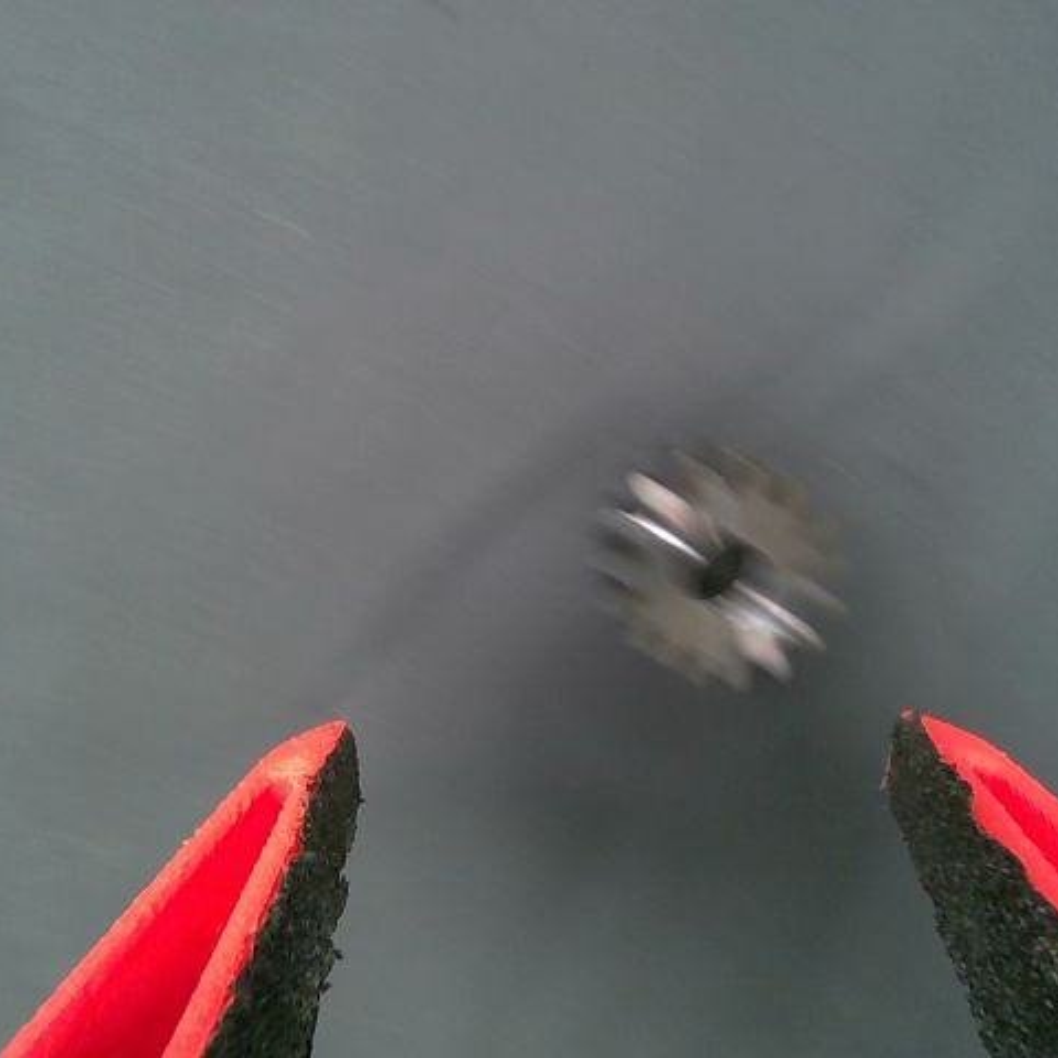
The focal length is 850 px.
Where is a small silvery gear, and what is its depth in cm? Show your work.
Position in the image: (717, 560)
Edges: (605, 511), (816, 617)
Size in the image = √((816 − 605)² + (617 − 511)²) = 236 px
Real size ≈ 5.2 cm
Distance from the camera = focal length × real size ÷ size in the image = 850 × 5.2 ÷ 236 = 18.7 cm
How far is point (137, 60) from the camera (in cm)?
15.2
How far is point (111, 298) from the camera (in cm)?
16.1
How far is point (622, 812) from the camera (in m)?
0.190
